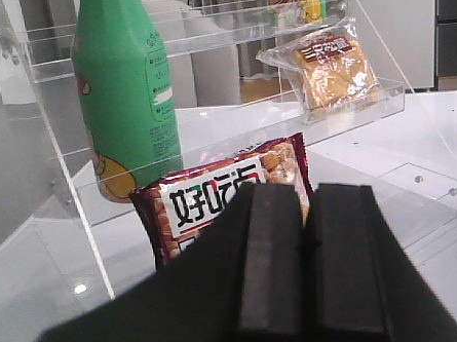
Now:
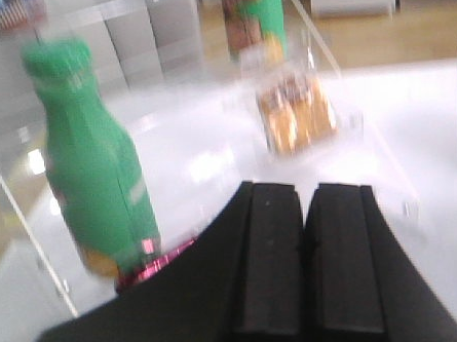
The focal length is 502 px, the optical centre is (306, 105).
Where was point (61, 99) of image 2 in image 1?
out of view
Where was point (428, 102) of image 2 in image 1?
out of view
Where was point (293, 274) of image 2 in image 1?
on the gripper
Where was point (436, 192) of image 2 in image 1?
out of view
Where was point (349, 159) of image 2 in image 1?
[388, 157]
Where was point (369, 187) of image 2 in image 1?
on the gripper
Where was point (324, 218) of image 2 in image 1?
on the gripper
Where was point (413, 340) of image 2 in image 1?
on the gripper
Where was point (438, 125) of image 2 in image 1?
out of view
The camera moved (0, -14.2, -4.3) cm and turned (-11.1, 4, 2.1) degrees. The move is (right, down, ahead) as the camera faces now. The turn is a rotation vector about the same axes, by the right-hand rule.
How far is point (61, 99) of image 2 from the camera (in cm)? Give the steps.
In image 1: out of view, so can't triangulate
Depth by eye ≈ 34.4 cm
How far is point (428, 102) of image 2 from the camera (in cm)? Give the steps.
In image 1: out of view, so can't triangulate
Depth by eye ≈ 83.2 cm
